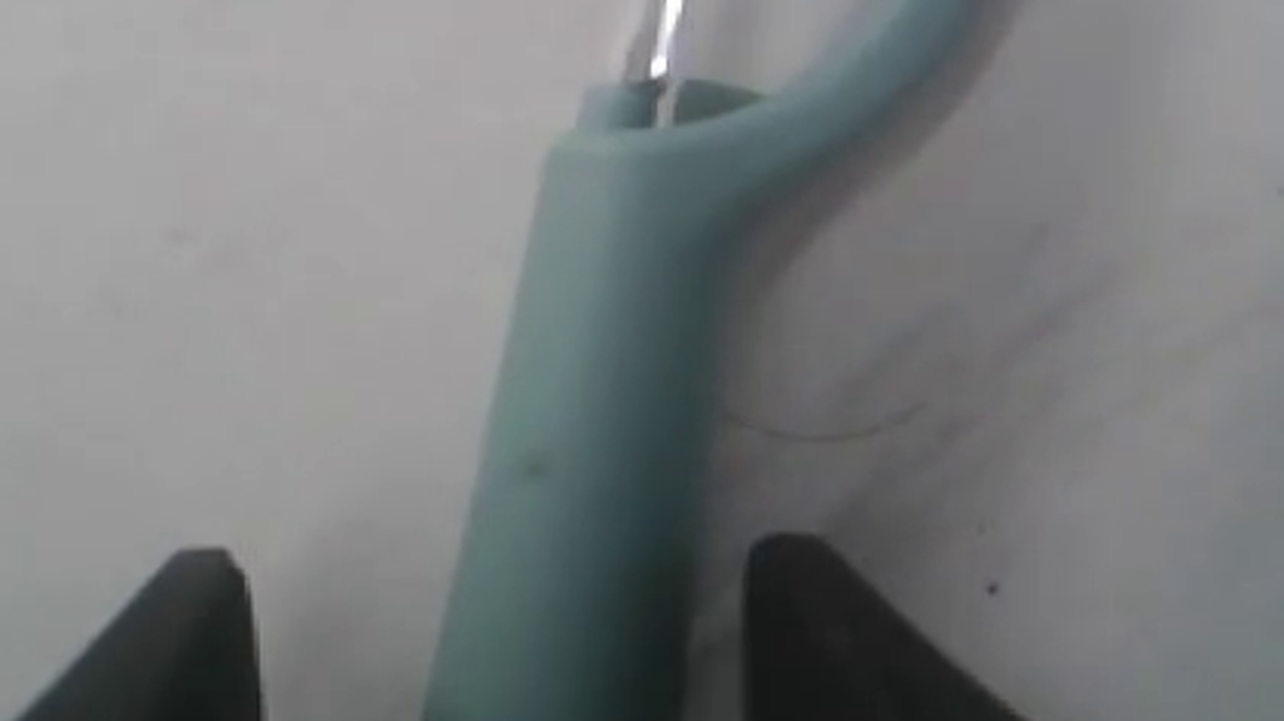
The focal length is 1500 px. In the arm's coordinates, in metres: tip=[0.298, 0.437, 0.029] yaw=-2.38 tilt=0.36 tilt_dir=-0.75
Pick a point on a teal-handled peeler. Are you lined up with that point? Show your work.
Teal-handled peeler: at (570, 603)
Spot straight below the gripper: (494, 681)
Offset right in the picture ~ 0.005 m
Offset up in the picture ~ 0.007 m
Picture right, in the arm's axes = (cos(yaw), sin(yaw)) = (cos(-2.38), sin(-2.38)) = (-0.724, -0.690)
Picture up, in the arm's axes = (-sin(yaw), cos(yaw)) = (0.690, -0.724)
Move = offset right * picture right + offset up * picture up = 0.005 * (-0.724, -0.690) + 0.007 * (0.690, -0.724) = (0.001, -0.009) m
Goal = tip + move = (0.298, 0.437) + (0.001, -0.009) = (0.299, 0.428) m
Distance to move = sqrt(0.001**2 + (-0.009)**2) = 0.009 m
Lined up (within 0.02 m)? 0.009 < 0.02, so yes
